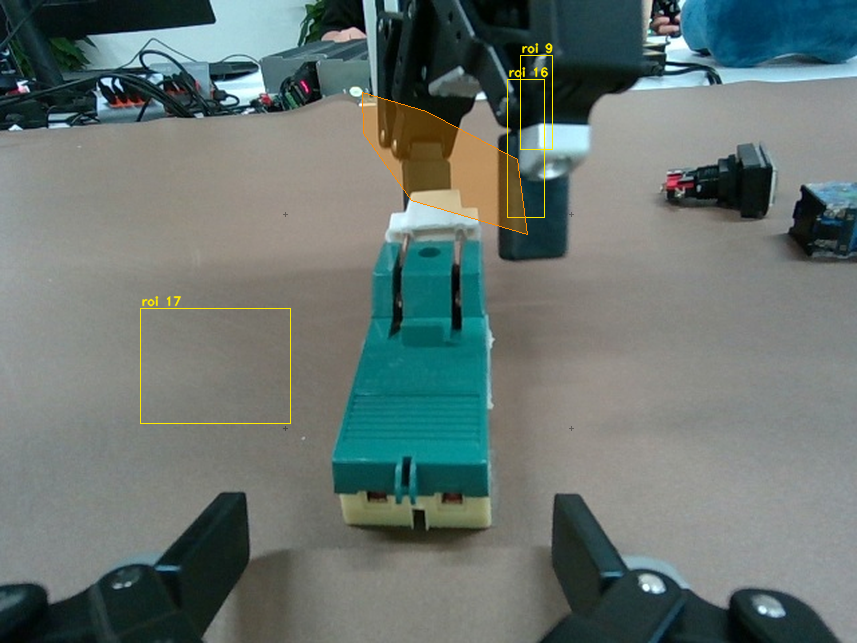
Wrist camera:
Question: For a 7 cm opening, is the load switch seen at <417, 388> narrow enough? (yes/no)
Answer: Yes.

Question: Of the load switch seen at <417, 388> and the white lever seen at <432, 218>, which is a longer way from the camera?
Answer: white lever

